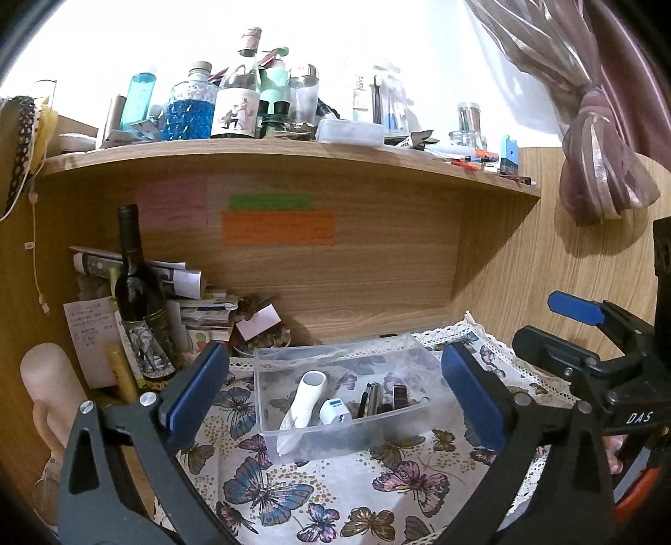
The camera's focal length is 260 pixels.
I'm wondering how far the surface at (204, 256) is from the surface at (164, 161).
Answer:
Estimated: 9.3 inches.
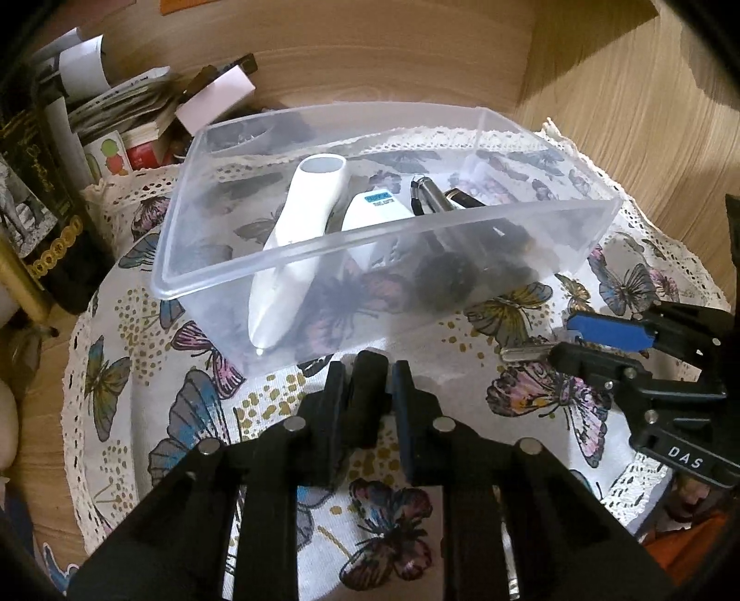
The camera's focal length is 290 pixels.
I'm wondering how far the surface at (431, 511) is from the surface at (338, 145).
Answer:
Estimated: 10.1 inches.
